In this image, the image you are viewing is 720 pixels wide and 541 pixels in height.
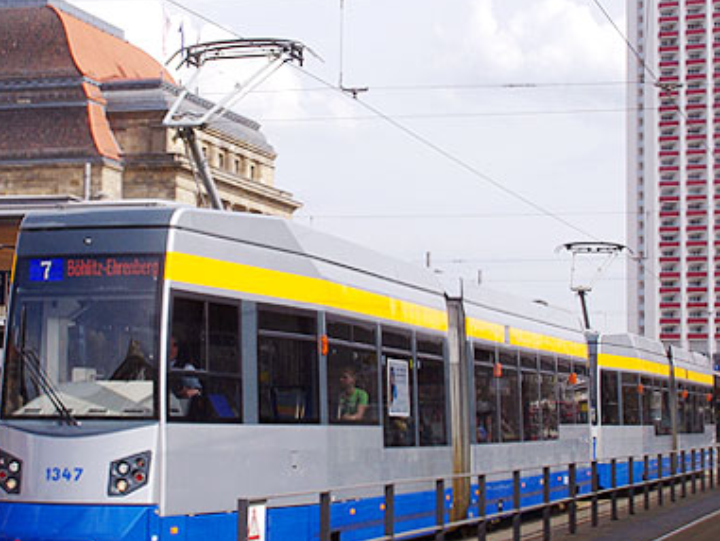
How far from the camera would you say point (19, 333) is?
13209mm

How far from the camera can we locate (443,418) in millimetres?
19035

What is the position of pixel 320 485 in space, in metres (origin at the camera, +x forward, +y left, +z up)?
(15.09, 0.39, -2.09)

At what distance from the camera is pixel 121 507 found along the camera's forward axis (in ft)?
40.9

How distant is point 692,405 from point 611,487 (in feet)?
49.0

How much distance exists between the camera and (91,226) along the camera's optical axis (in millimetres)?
13233

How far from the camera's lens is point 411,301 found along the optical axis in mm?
18176

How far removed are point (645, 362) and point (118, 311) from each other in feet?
71.8

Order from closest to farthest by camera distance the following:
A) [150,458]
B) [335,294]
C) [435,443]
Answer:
1. [150,458]
2. [335,294]
3. [435,443]

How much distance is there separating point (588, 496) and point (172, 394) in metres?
11.8

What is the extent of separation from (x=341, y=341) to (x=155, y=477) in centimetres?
353

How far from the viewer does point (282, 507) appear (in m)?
13.6

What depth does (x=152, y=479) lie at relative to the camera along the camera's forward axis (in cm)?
1251

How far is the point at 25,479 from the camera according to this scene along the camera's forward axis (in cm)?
1284

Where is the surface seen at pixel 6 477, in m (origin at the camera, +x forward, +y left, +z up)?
(13.01, 3.01, -1.76)

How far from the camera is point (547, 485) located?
20032mm

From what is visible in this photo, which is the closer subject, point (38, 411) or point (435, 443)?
point (38, 411)

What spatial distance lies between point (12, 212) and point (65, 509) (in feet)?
24.5

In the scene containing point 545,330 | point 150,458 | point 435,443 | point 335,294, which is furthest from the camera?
point 545,330

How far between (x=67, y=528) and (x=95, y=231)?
2.53 metres

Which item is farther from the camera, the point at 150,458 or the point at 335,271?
the point at 335,271

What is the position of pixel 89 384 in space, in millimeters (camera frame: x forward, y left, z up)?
(12859, 2270, -963)

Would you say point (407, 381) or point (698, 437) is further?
point (698, 437)
